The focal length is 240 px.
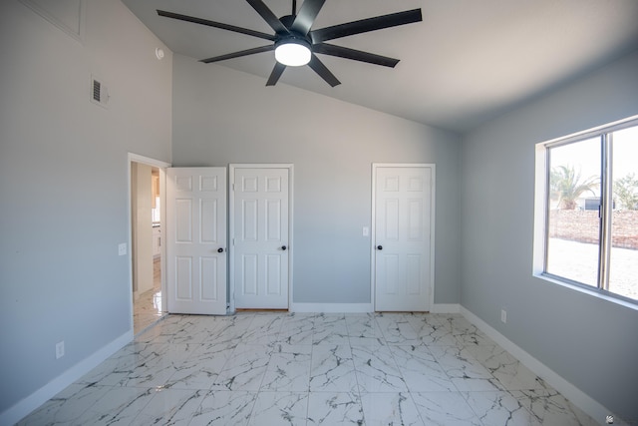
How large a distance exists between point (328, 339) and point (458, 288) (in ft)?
6.77

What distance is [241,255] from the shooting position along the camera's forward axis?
344cm

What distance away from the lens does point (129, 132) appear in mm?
2639

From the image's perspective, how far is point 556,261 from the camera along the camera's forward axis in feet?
7.18

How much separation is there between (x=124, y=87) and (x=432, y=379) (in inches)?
165

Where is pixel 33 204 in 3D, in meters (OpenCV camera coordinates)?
(-2.10, -0.07, 1.76)

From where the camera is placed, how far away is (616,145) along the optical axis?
1.73m

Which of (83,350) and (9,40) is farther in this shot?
(83,350)

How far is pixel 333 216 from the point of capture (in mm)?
3432

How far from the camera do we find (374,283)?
3.44 m

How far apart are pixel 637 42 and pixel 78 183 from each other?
13.7 feet

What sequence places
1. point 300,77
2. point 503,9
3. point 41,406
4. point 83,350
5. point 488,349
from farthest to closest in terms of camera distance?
point 300,77 > point 488,349 > point 83,350 > point 41,406 > point 503,9

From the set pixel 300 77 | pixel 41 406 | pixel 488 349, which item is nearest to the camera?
pixel 41 406

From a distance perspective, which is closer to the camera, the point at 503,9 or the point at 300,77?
the point at 503,9

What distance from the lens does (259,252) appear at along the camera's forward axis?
343 centimetres

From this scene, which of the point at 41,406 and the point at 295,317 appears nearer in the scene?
the point at 41,406

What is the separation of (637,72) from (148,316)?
5199mm

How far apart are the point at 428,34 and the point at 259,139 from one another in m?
2.32

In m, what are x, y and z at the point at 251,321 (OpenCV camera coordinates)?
(-0.88, 1.43, 3.15)

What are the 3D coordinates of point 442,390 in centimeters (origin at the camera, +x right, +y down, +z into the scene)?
(102, 147, 198)

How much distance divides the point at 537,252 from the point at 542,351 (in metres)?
0.88

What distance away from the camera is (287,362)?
2322mm

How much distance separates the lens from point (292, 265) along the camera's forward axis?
3.41 meters
